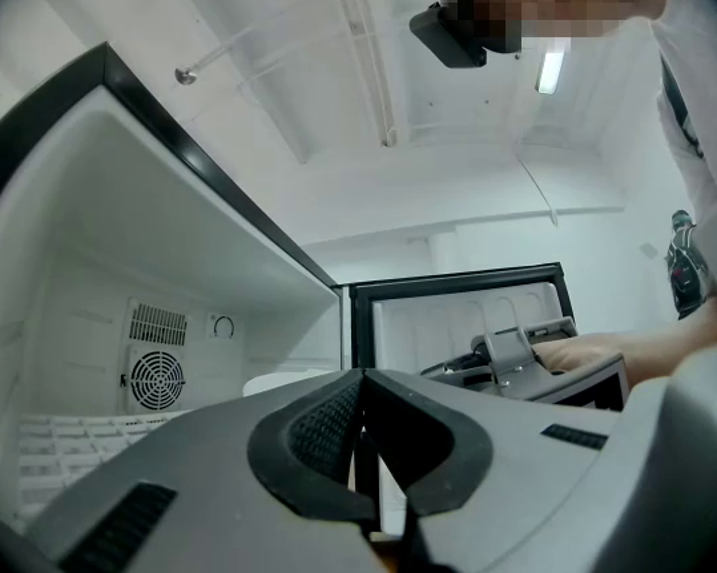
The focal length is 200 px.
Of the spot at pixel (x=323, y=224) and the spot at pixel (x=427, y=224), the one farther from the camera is the spot at pixel (x=323, y=224).
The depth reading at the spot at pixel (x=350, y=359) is one foot.
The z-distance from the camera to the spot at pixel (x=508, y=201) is seven feet.
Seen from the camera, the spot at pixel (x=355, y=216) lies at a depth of eight feet.
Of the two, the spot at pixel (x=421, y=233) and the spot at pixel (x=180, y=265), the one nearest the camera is the spot at pixel (x=180, y=265).
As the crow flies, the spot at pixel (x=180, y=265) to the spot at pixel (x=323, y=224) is nine feet.
